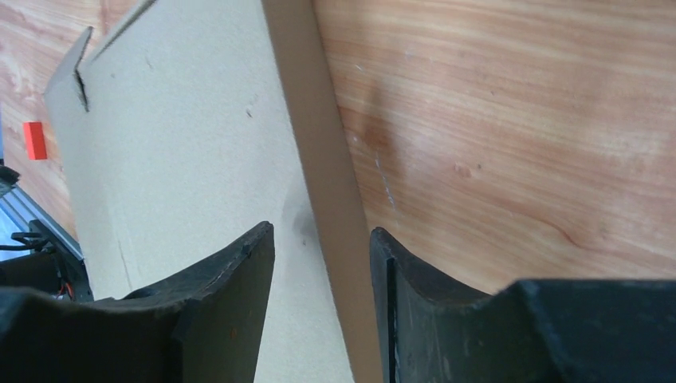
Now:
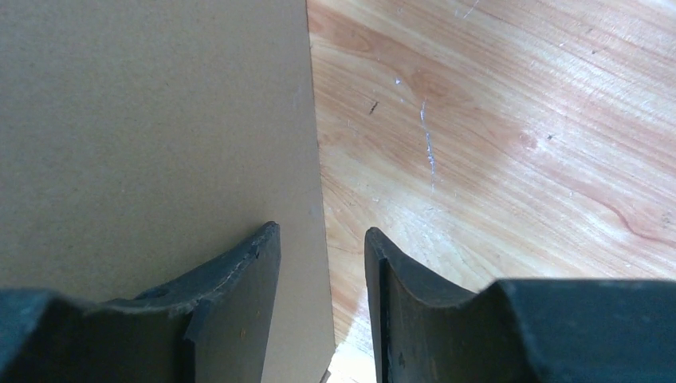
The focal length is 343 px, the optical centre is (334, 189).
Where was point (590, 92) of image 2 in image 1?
[500, 124]
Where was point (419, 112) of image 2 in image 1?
[375, 161]
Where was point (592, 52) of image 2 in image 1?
[492, 93]
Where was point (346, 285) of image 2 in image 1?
hidden
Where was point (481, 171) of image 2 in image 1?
[432, 204]
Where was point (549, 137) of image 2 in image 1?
[479, 166]
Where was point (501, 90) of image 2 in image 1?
[431, 133]
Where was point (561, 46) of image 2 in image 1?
[467, 92]
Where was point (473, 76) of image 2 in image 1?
[408, 126]
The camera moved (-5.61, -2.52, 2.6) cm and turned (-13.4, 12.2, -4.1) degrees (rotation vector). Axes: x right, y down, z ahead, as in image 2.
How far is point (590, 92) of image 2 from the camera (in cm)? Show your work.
Same point in image 1: (500, 124)
Lens distortion: small
With the camera's turn undone = (500, 124) rotated by (13.4, -12.2, 4.1) degrees = (432, 54)
Disparity in x = 432 - 590 = -158 px
Pixels from centre = 432 - 334 = 98 px
Depth = (focal length · move right - pixels from centre · move ahead) / disparity = (343 · (-5.61) - 98 · 2.6) / (-158) = (-1924.23 - 254.8) / (-158) = -2179.03 / (-158) = 13.8 cm
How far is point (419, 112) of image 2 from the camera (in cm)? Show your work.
Same point in image 1: (375, 161)
Lens distortion: small
With the camera's turn undone = (375, 161) rotated by (13.4, -12.2, 4.1) degrees = (307, 78)
Disparity in x = 307 - 419 = -112 px
Pixels from centre = 307 - 334 = -27 px
Depth = (focal length · move right - pixels from centre · move ahead) / disparity = (343 · (-5.61) - (-27) · 2.6) / (-112) = (-1924.23 - (-70.2)) / (-112) = -1854.03 / (-112) = 16.6 cm
